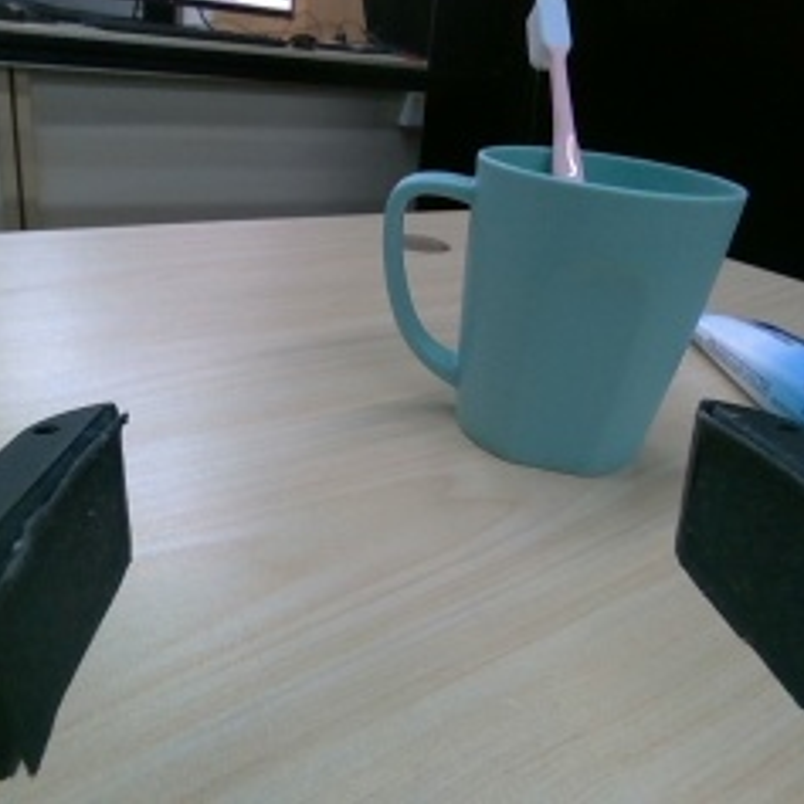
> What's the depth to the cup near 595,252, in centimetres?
~21.9 centimetres
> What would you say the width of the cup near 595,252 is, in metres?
~0.109 metres
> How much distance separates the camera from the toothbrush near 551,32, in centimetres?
~28.7 centimetres
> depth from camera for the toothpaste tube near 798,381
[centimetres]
~30.1 centimetres
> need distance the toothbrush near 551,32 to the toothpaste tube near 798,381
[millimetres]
~174 millimetres
